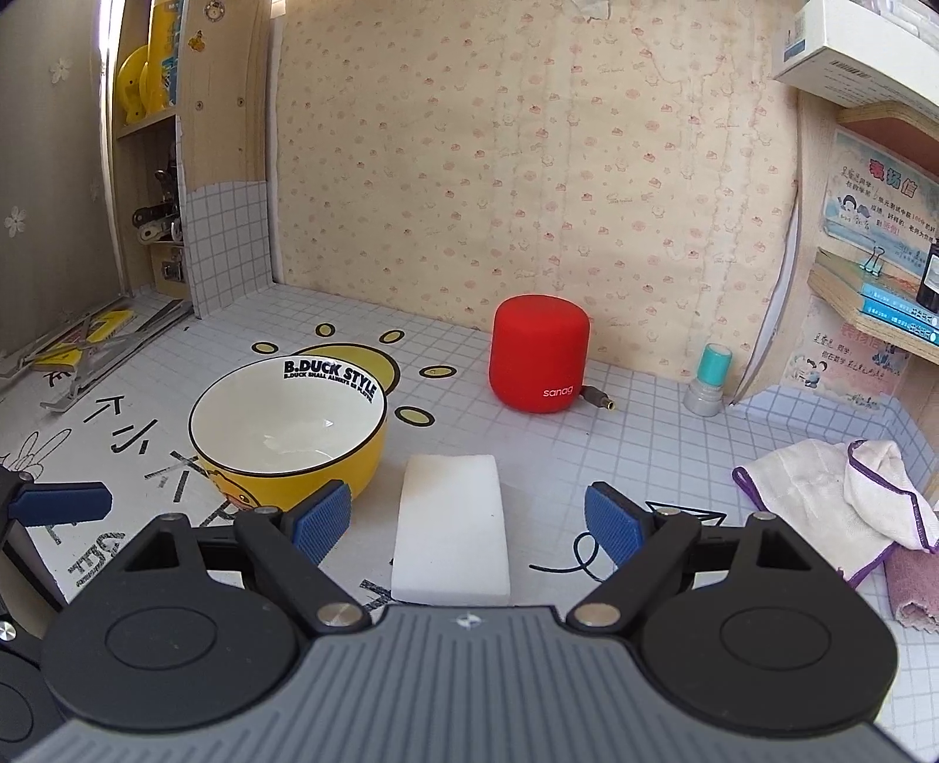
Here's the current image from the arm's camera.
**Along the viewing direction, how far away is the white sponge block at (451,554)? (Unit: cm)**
~21.4 centimeters

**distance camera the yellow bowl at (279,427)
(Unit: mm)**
~270 millimeters

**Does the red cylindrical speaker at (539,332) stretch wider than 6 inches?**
no

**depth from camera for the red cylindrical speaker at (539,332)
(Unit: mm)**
~319 millimeters

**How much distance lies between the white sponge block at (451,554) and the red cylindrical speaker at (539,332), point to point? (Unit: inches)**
~6.9 inches

